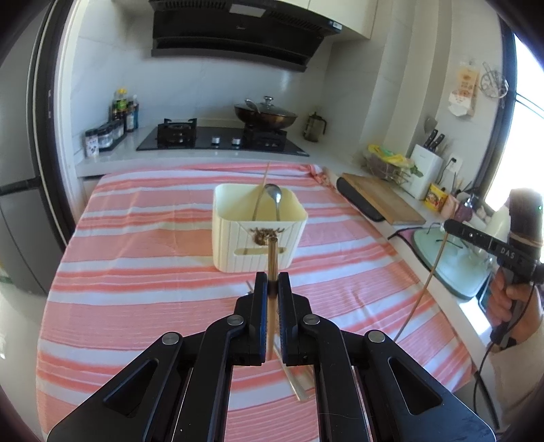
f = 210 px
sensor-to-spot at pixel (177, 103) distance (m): 0.968
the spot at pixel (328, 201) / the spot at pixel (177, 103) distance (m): 0.987
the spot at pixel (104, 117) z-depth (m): 0.687
